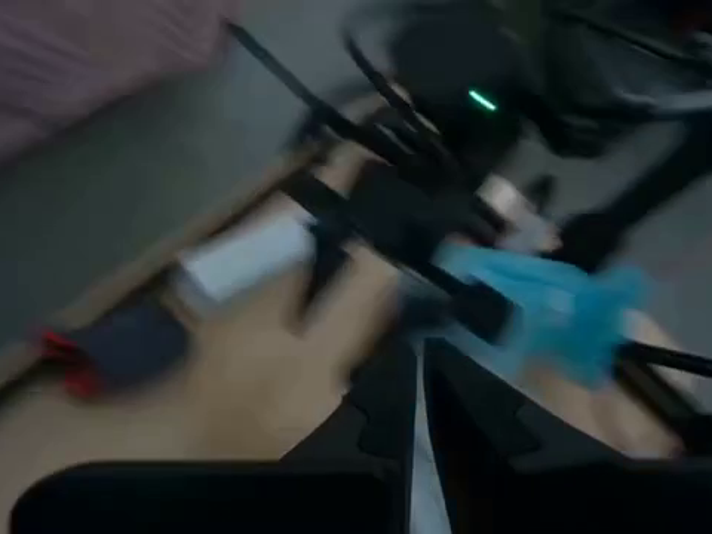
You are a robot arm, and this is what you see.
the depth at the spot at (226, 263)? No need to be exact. The spot at (226, 263) sits about 19 inches away.
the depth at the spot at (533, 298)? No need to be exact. The spot at (533, 298) sits about 23 inches away.
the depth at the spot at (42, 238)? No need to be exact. The spot at (42, 238) sits about 45 inches away.
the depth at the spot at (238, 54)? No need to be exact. The spot at (238, 54) sits about 68 inches away.
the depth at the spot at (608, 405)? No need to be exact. The spot at (608, 405) sits about 28 inches away.
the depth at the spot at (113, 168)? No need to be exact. The spot at (113, 168) sits about 51 inches away.
